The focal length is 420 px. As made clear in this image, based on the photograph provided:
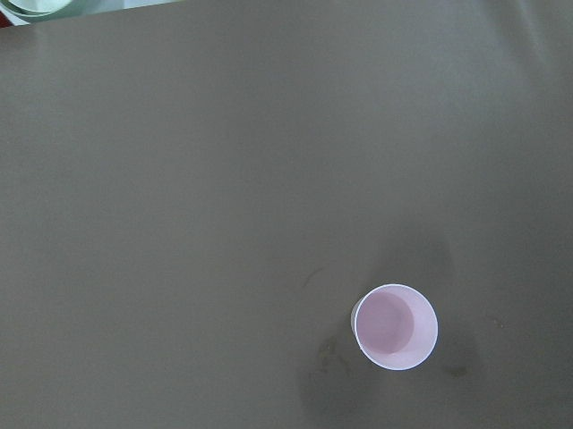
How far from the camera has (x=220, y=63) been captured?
1.715ft

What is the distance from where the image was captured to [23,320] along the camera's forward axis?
0.458 m

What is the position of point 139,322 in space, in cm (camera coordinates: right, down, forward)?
(-16.3, 11.6, 45.9)

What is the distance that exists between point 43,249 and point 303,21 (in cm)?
42.1

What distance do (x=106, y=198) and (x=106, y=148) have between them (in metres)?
0.062

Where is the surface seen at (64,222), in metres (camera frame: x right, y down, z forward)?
(-0.256, 0.007, 0.480)

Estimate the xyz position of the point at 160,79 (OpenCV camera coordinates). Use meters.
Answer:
(-0.157, -0.171, 0.518)

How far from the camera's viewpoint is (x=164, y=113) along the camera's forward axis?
0.508 metres

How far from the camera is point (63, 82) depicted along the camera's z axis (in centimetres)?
51.6

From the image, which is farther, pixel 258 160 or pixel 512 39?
pixel 512 39

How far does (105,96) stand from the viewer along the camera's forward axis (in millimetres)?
512

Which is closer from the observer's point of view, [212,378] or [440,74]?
[212,378]

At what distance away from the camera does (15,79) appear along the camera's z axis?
0.516m

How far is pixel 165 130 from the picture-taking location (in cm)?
50.4

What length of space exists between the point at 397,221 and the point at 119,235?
0.321 m

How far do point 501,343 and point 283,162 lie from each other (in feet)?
1.048

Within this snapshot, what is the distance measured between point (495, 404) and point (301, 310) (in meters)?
0.231

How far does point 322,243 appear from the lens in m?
0.478

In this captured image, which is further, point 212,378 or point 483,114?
point 483,114

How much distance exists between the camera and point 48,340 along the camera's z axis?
0.454 metres

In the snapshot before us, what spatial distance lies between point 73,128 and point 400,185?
0.399 m
